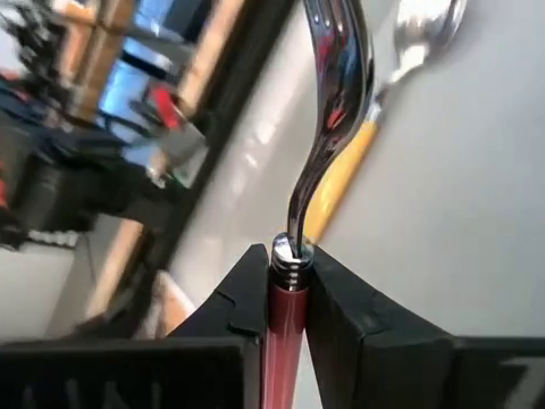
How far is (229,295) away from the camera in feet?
0.242

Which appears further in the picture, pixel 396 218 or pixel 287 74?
pixel 287 74

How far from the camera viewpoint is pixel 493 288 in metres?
0.153

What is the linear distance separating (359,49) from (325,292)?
4.9 cm

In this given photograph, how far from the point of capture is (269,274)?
0.090 metres

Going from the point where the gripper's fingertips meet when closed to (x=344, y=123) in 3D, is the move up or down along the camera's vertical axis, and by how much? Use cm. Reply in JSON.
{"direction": "up", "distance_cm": 3.5}

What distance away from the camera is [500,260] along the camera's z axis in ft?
0.505

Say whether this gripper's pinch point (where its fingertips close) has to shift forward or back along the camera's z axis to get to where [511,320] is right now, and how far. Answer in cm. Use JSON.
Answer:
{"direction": "forward", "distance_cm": 3.7}

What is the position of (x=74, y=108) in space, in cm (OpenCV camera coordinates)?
(-64.9, -31.5, 118.2)

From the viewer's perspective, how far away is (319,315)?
3.17 inches

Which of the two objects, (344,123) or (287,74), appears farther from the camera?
(287,74)

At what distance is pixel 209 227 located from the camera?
343 millimetres

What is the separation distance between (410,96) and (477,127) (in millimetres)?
44

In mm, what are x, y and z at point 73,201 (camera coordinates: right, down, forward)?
(-169, -2, 306)

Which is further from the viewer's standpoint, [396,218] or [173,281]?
[173,281]

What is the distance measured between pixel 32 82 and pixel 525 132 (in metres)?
1.536

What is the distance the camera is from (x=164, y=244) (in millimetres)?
379

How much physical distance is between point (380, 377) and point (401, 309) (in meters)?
0.019

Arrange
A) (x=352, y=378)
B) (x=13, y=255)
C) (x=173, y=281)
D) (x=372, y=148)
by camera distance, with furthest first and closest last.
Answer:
(x=13, y=255)
(x=173, y=281)
(x=372, y=148)
(x=352, y=378)

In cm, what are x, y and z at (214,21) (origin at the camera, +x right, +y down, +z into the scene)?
(-6.8, -21.2, 42.4)

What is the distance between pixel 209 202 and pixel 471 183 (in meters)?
0.237

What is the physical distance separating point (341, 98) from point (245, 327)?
0.048m

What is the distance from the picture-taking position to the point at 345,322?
0.065 m

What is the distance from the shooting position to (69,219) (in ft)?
1.026

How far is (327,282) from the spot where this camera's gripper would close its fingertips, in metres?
0.030

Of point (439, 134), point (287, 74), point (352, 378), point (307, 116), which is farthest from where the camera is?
point (287, 74)

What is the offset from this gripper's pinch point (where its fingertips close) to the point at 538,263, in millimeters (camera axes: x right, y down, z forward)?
(95, 4, 34)
